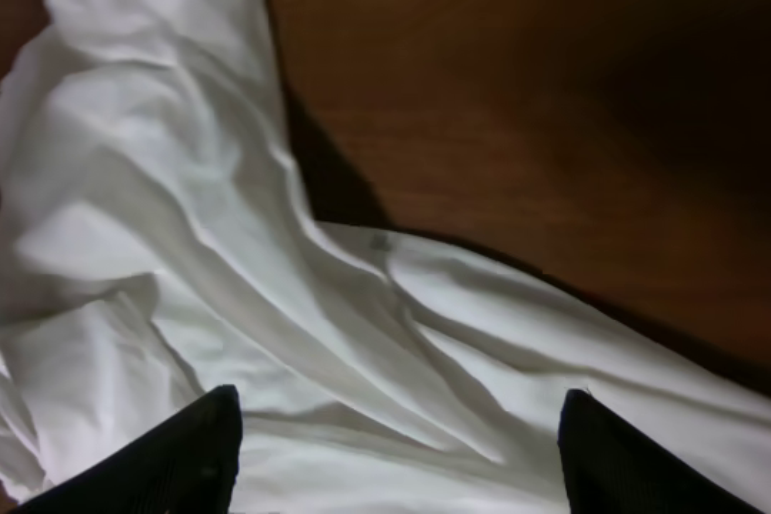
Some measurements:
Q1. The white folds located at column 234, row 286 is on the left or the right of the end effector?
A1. left

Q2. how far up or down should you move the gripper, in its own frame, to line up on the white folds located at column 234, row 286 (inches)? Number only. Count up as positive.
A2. -2.0

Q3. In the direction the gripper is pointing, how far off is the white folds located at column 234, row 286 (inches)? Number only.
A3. 6.1

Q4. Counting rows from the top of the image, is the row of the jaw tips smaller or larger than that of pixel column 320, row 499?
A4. smaller

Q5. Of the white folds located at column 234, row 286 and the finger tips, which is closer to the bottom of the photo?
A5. the finger tips

